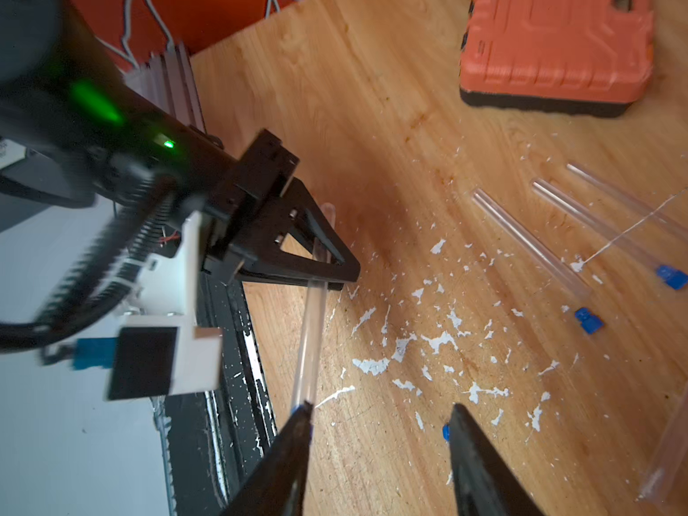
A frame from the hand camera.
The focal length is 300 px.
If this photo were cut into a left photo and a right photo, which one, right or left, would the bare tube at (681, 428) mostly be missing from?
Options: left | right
left
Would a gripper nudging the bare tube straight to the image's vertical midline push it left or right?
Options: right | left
left
